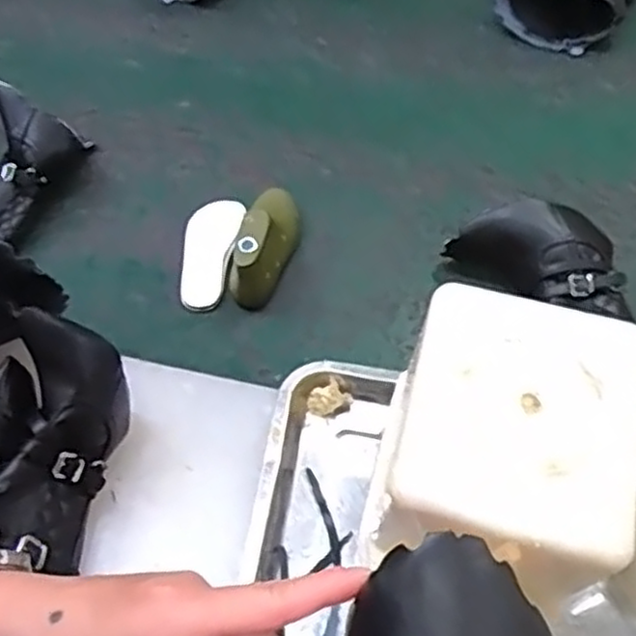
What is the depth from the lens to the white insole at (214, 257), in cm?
74.9
